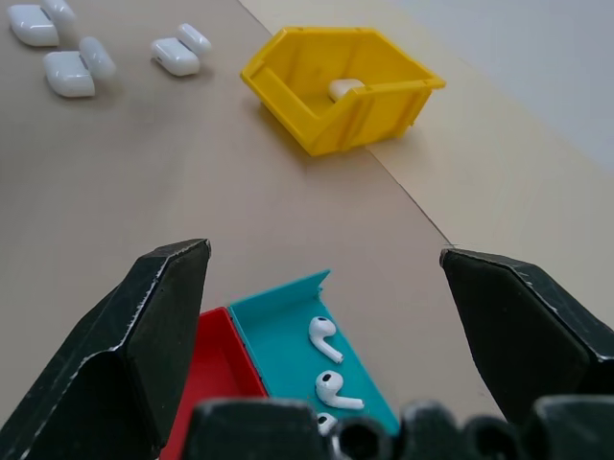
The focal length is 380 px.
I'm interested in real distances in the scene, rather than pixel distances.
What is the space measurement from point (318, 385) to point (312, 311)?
0.165 ft

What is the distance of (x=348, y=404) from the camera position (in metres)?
0.214

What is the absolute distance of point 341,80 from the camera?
16.86 inches

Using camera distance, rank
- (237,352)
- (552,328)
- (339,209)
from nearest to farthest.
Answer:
(552,328)
(237,352)
(339,209)

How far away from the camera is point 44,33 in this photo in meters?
0.340

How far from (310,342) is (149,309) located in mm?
188

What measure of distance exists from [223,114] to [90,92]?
0.114 metres

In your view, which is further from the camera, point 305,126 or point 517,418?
point 305,126

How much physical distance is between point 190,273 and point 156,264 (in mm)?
13

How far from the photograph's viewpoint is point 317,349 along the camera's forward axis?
0.777 feet

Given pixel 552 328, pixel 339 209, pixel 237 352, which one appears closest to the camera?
pixel 552 328

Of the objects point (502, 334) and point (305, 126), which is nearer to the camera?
point (502, 334)

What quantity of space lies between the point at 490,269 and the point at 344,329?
176 mm

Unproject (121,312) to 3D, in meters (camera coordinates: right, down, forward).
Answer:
(-0.029, 0.014, 0.061)

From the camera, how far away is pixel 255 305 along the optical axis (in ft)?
0.743

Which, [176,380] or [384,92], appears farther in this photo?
[384,92]

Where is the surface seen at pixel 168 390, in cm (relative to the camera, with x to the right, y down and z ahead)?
(-2.5, 3.0, 6.9)

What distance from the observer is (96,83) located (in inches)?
13.52

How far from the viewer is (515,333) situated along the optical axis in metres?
0.070

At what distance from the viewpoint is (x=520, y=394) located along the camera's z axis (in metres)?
0.069

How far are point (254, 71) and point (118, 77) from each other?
0.131 m

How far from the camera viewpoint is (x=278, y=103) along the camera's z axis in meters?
0.353

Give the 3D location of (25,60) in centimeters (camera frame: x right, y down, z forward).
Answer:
(-24.9, -15.2, 33.6)
